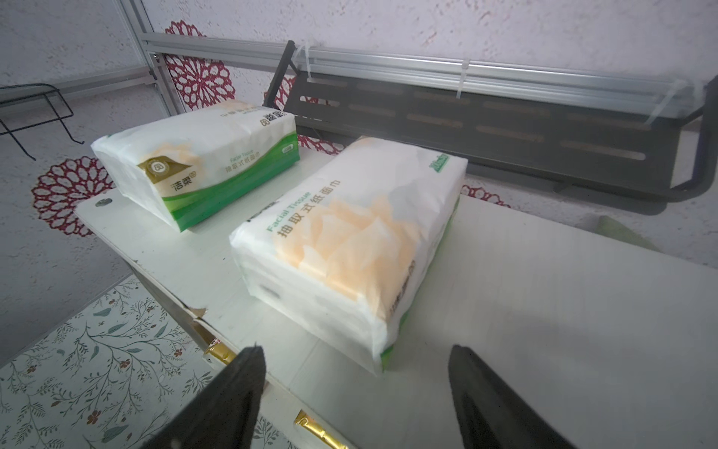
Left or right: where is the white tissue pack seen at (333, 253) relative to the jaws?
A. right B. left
B
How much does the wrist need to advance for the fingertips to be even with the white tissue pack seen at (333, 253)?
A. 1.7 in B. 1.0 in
B
